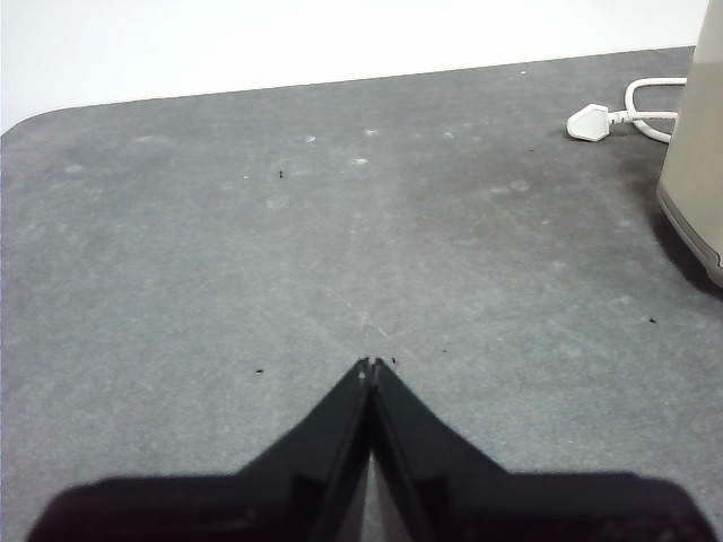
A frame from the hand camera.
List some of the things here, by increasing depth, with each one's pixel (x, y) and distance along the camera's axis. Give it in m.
- beige appliance: [690, 186]; 0.308 m
- white power plug: [592, 123]; 0.481 m

